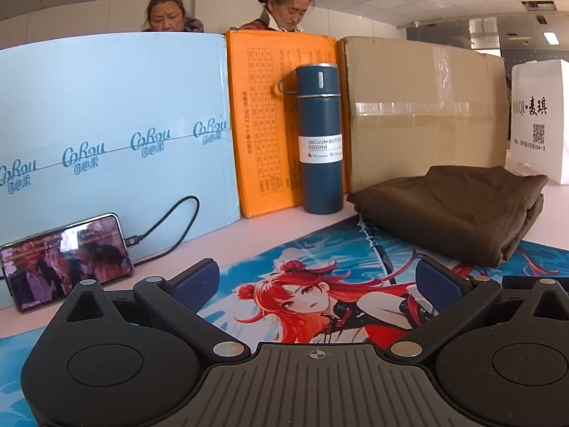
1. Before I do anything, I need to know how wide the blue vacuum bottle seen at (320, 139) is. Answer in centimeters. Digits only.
6.5
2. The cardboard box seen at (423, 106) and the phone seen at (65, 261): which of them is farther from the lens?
cardboard box
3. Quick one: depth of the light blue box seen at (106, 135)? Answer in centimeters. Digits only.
27.5
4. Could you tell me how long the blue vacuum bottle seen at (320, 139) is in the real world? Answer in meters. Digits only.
0.221
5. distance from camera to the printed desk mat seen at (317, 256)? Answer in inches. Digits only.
12.7
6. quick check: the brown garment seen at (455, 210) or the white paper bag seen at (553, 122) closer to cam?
brown garment
